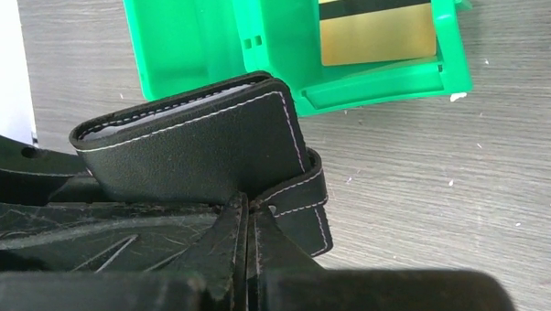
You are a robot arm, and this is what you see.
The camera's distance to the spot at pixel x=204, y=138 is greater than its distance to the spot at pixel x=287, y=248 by 3.9 cm.
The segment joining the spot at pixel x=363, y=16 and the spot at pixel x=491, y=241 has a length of 18.7 cm.
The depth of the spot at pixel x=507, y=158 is 27.0 cm.
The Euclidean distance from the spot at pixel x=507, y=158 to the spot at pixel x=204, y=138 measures 22.5 cm.
